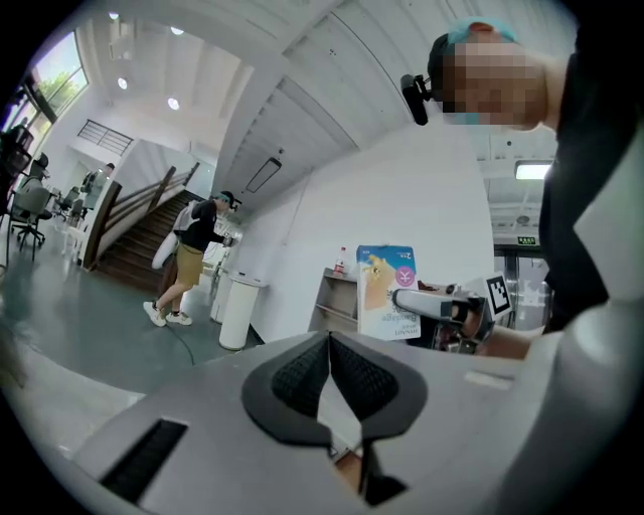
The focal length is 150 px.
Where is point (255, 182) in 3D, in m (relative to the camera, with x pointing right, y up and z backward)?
(-1.183, 1.264, -2.348)

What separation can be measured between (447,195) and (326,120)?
1509 mm

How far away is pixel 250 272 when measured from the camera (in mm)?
2671

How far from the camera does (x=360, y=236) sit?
115.1 centimetres

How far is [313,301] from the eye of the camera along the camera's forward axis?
126.7 cm

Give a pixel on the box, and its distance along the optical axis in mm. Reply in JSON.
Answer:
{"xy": [386, 293], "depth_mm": 200}

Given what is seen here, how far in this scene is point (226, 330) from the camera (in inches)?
51.79

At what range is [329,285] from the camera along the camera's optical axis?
3.669 ft

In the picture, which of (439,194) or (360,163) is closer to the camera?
(439,194)

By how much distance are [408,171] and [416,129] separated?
605 mm

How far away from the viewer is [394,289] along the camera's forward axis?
0.200 meters

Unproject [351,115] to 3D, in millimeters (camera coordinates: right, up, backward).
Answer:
(285, 1432, -1206)

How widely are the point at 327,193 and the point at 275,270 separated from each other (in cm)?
117.7

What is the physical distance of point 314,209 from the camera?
1.783 metres

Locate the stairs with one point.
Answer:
(132, 237)

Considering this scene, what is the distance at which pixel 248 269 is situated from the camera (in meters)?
2.803

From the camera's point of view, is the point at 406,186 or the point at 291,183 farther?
the point at 291,183

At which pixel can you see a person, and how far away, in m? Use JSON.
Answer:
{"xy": [189, 259], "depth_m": 1.269}

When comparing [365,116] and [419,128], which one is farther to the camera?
[365,116]

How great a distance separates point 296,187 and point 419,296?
2690mm
